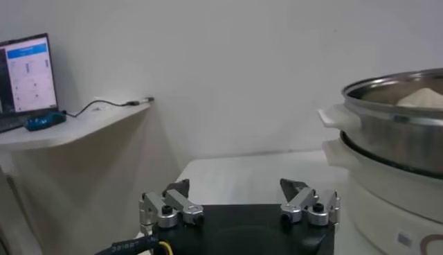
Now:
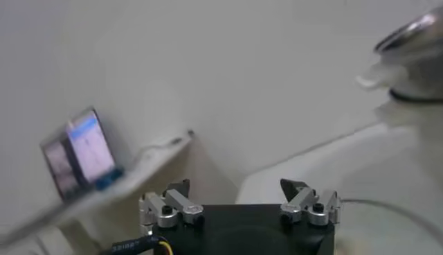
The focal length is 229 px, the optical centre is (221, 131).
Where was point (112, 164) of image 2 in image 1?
[54, 105]
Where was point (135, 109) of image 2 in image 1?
[97, 54]
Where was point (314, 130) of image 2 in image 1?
[267, 137]
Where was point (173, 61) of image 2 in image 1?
[156, 19]
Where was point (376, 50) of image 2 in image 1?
[344, 91]
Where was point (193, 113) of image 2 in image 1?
[159, 81]
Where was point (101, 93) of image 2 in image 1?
[62, 21]
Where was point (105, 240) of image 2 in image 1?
[21, 179]
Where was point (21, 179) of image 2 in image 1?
out of view
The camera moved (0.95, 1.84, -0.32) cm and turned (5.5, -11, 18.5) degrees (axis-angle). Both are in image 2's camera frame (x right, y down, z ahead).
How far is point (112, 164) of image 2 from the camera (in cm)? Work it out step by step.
Match in image 1: (54, 105)
Lens distortion: small
Without the rotation = (54, 105) rotated by (-5.5, 11, -18.5) degrees = (116, 170)
Disparity in y = 170 − 164 = 6 px, too small to triangulate
Depth ≈ 83.6 cm
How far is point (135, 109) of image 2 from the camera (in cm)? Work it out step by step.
Match in image 1: (97, 54)
Lens distortion: small
Without the rotation = (97, 54) rotated by (-5.5, 11, -18.5) degrees = (138, 115)
Disparity in y = 115 − 109 = 6 px, too small to triangulate
Depth ≈ 83.0 cm
